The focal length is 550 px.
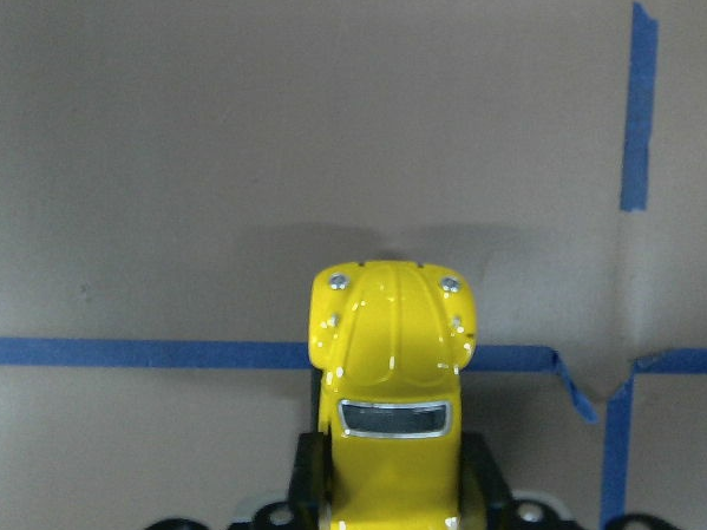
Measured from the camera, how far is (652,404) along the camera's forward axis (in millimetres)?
212

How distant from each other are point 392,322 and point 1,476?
0.16m

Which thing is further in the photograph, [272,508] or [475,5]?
[475,5]

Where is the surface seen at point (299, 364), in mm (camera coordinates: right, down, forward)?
(-20, 37, 205)

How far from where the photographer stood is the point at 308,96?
0.20 meters

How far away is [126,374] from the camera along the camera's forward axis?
0.20 meters

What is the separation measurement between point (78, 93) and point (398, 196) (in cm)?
12.0

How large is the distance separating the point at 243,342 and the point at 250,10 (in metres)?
0.12

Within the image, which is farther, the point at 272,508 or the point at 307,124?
the point at 307,124

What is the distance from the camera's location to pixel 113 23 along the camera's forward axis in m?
0.19

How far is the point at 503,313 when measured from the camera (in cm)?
20.7

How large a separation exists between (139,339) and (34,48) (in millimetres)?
109

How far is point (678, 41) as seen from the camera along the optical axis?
201 mm

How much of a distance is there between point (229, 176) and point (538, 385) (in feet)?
0.46

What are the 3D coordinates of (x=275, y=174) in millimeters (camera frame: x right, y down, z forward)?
(-28, -33, 199)

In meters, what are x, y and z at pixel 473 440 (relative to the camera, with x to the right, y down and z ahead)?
(0.033, 0.049, 0.151)

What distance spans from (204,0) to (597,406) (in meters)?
0.21

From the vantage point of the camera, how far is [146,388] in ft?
0.67

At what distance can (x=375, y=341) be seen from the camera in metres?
0.15

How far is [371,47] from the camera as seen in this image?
197 mm
